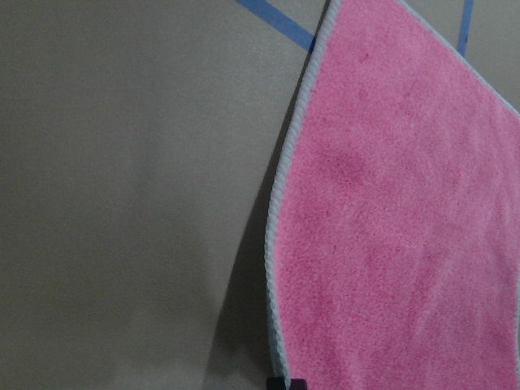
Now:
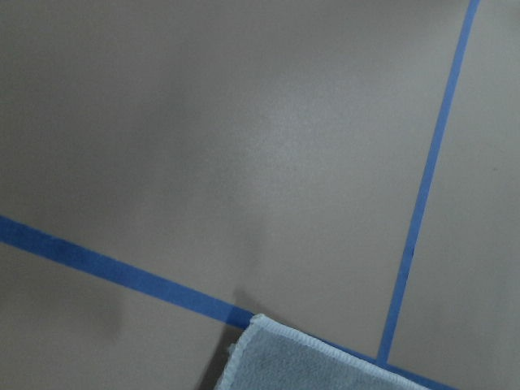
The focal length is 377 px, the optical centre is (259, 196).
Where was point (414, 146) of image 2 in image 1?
out of view
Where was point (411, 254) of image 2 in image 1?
[464, 41]
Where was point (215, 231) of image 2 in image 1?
out of view
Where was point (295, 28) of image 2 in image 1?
out of view
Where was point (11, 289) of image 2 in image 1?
out of view
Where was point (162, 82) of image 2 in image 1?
out of view
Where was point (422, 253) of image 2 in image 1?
[473, 43]
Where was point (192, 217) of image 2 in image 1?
out of view
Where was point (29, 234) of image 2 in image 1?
out of view
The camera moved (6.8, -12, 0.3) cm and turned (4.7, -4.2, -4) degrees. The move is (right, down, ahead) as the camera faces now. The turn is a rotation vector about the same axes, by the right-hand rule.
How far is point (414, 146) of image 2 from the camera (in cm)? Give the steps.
In image 1: out of view, so can't triangulate
Estimated depth ≈ 27.7 cm
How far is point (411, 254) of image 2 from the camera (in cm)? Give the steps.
In image 1: (464, 41)
Lens distortion: small
Without the rotation = (464, 41) rotated by (-4.7, 4.2, 4) degrees = (504, 86)
Parallax in y = 86 - 254 = -168 px
Pixels from centre = 86 - 196 = -110 px
Depth = (focal length · move down - pixels from centre · move ahead) / parallax = (377 · (-12) - (-110) · 0.3) / (-168) = (-4524 - (-33)) / (-168) = -4491 / (-168) = 26.7 cm
